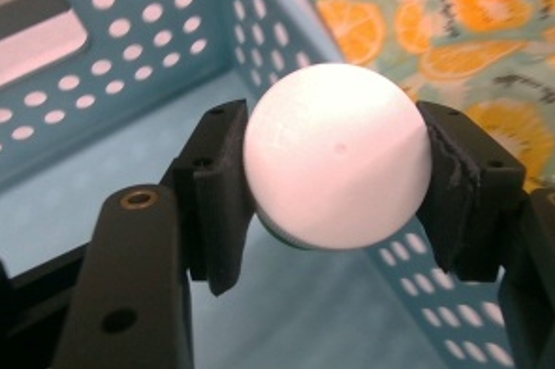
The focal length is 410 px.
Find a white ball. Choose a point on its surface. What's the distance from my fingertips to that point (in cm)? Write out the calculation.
Where the fingertips would meet: pixel (320, 155), depth ≈ 10.8 cm
White ball: pixel (337, 144), depth ≈ 7.9 cm
Forward = object depth − fingertip depth = 7.9 − 10.8 = -2.9 cm
Right of the fingertips ≈ 0.2 cm
Down from the fingertips ≈ -0.1 cm
Distance = √(forward² + right² + down²) = √((-2.9)² + 0.2² + (-0.1)²) = 2.9 cm
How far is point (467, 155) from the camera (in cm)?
7.7
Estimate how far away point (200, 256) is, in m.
0.080
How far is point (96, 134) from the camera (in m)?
0.206
